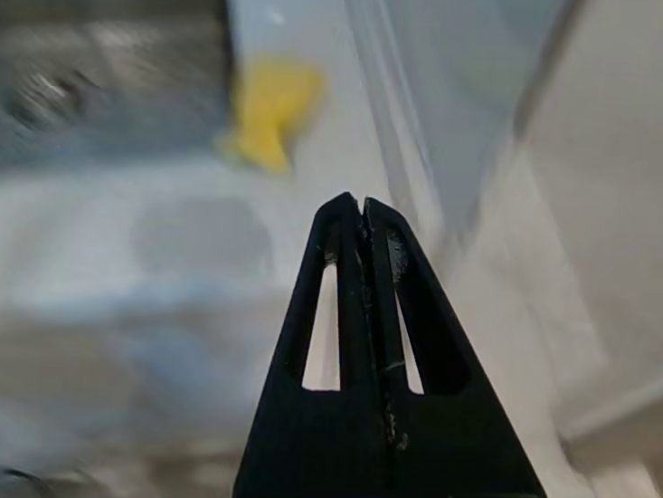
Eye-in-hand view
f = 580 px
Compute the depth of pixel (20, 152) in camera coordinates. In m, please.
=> 0.681
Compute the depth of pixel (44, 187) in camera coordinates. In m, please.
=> 0.426
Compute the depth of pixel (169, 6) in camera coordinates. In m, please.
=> 0.735
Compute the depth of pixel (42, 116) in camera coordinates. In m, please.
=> 0.708
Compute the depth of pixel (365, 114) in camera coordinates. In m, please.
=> 0.473
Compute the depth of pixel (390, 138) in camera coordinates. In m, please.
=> 0.436
